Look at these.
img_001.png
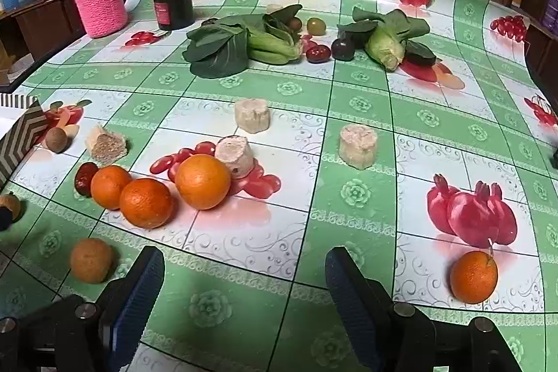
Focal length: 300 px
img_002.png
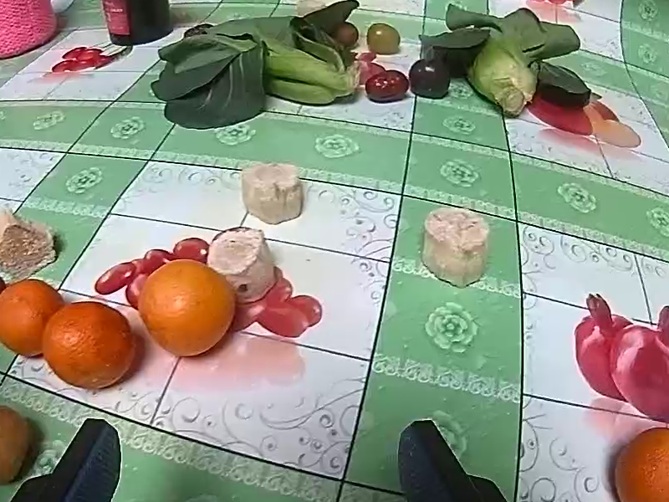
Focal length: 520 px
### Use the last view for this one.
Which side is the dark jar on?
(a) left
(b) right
(a)

